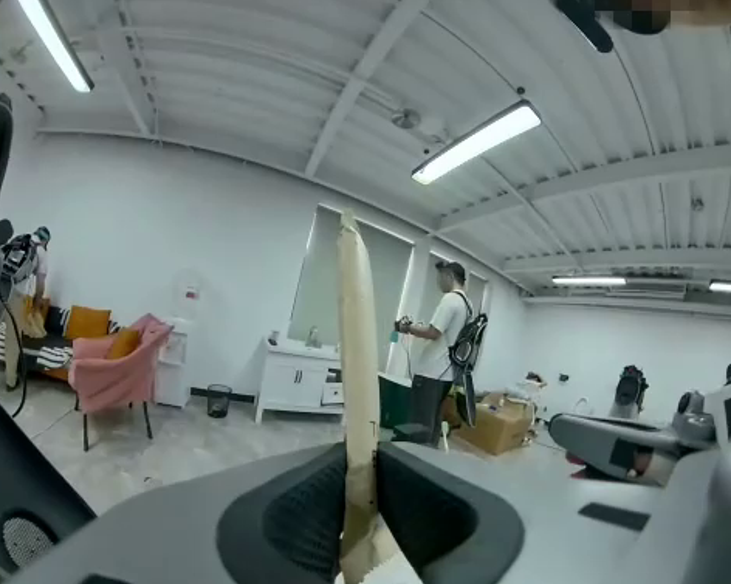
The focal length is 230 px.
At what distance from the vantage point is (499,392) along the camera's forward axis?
2799 mm

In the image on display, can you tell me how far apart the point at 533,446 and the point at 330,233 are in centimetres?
411.6

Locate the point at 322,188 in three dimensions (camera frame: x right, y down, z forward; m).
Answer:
(-0.529, -1.327, 2.897)

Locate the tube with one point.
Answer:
(356, 353)

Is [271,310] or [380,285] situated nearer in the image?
[271,310]

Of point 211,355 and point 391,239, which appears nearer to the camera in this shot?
point 211,355

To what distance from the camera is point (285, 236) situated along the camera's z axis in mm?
2653

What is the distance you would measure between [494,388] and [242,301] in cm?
485.3

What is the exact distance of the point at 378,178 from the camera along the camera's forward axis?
9.071 feet

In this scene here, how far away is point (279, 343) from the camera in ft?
7.826

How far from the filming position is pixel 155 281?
6.442 ft

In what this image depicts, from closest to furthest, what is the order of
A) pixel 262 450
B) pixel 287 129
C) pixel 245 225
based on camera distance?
pixel 262 450 → pixel 287 129 → pixel 245 225

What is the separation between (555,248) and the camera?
10.046 feet

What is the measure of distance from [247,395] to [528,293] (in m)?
5.704

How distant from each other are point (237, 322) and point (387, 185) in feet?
7.849

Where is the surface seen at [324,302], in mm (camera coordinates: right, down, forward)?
(-504, 128, 2848)

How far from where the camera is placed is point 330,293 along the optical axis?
2.895 meters

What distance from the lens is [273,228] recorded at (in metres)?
2.590
